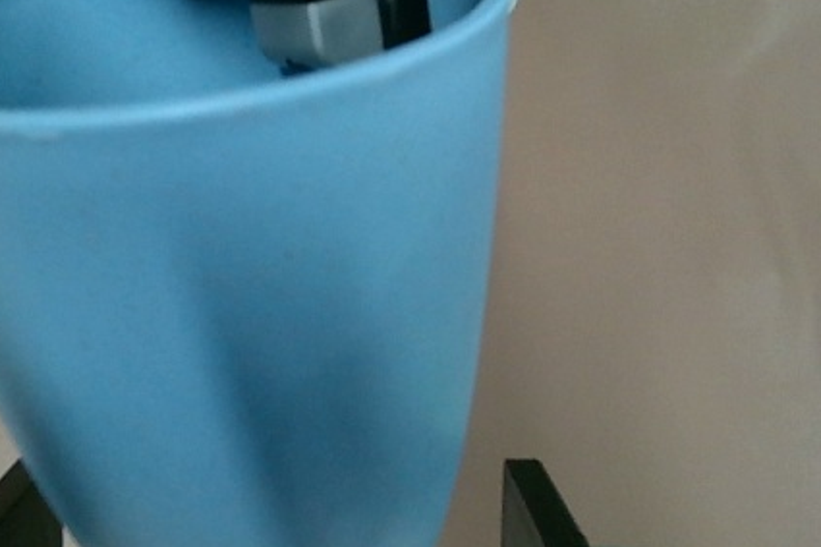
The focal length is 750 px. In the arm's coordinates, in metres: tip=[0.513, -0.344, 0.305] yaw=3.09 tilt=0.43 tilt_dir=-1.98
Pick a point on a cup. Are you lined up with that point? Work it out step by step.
Cup: pixel (230, 333)
Going straight down, the gripper lands at: (285, 471)
Gap right in the image ≈ -0.014 m
Gap up in the image ≈ 0.018 m
Image right, in the arm's axes = (cos(yaw), sin(yaw)) = (cos(3.09), sin(3.09)) = (-0.999, 0.052)
Image up, in the arm's axes = (-sin(yaw), cos(yaw)) = (-0.052, -0.999)
Move = gap right * image right + gap up * image up = -0.014 * (-0.999, 0.052) + 0.018 * (-0.052, -0.999) = (0.013, -0.019) m
Target = tip + move = (0.513, -0.344) + (0.013, -0.019) = (0.526, -0.363) m
Distance to move = sqrt(0.013^2 + (-0.019)^2) = 0.023 m
Lined up (within 0.02 m)? 0.023 >= 0.02, so no
